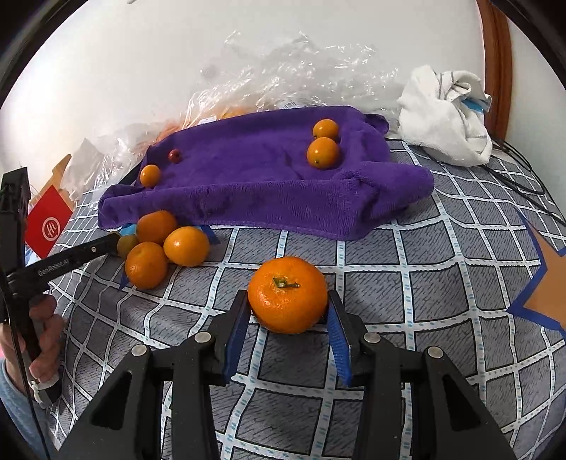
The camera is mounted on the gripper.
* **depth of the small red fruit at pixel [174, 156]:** 29.6 cm
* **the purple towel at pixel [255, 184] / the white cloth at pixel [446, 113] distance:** 21.7 cm
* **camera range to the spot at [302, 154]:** 23.8 cm
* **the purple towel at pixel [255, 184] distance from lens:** 15.5 cm
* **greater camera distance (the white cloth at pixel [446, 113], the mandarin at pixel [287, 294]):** the white cloth
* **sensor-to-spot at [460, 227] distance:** 13.0 cm
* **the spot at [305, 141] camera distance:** 26.3 cm
